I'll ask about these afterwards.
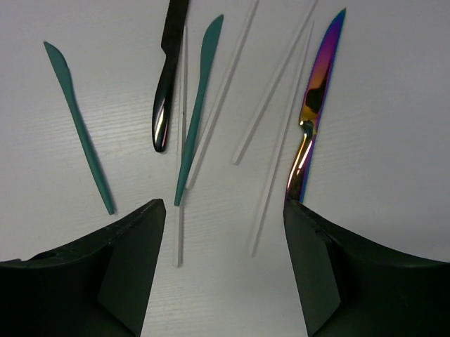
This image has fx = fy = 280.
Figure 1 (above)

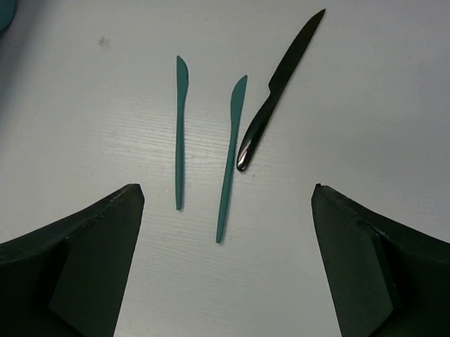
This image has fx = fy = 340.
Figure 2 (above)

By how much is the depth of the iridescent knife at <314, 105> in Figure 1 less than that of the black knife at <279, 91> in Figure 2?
12 cm
